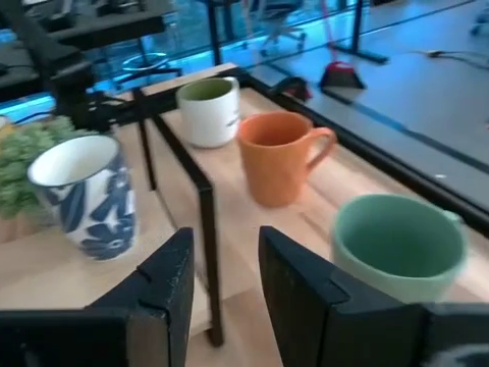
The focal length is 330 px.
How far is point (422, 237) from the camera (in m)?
0.264
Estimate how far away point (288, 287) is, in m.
0.078
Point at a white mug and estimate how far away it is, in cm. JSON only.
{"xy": [209, 111], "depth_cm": 51.7}
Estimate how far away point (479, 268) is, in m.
0.314
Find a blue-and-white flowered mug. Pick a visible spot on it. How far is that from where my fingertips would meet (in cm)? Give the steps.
Where the fingertips would meet: at (229, 239), depth ≈ 10.9 cm
Blue-and-white flowered mug: at (71, 187), depth ≈ 26.6 cm
Forward = object depth − fingertip depth = 26.6 − 10.9 = 15.7 cm
Right of the fingertips ≈ -11.2 cm
Down from the fingertips ≈ -1.5 cm
Total distance = √(forward² + right² + down²) = √(15.7² + (-11.2)² + (-1.5)²) = 19.3 cm
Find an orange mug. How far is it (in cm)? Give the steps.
Position in the image: (277, 136)
Edge pixels: (249, 190), (301, 115)
Span in the image = √((301 − 249)² + (190 − 115)²) = 91 px
True span ≈ 11.2 cm
Distance = focal length × true span ÷ span in the image = 330 × 11.2 ÷ 91 = 40.6 cm
